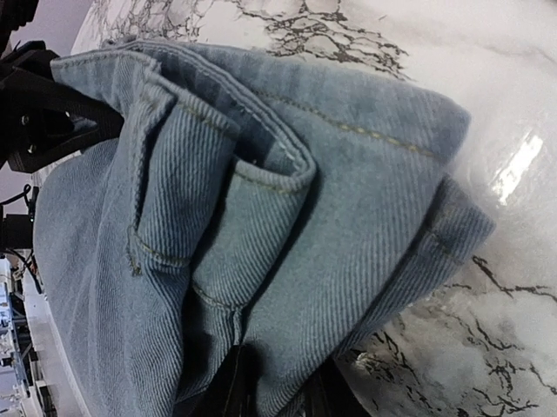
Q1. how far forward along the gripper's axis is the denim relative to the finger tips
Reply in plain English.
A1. Approximately 16mm.

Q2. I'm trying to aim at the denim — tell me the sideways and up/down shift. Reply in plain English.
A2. Shift 1mm left and 50mm up.

